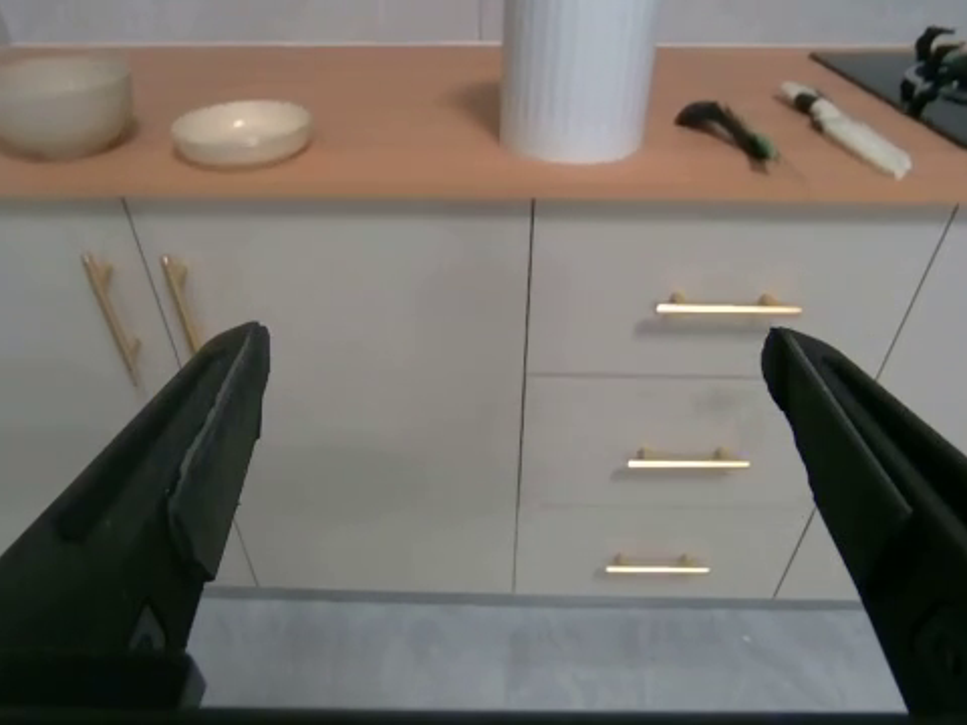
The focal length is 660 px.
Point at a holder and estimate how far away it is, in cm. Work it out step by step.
Pixel: (579, 77)
Edges: (502, 81), (649, 81)
Size in the image = 649 - 502 = 147 px
True size ≈ 12.9 cm
Distance from the camera = focal length · true size / size in the image = 660 · 12.9 / 147 = 57.9 cm
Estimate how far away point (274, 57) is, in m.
0.962
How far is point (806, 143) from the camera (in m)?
0.649
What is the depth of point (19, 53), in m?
1.001
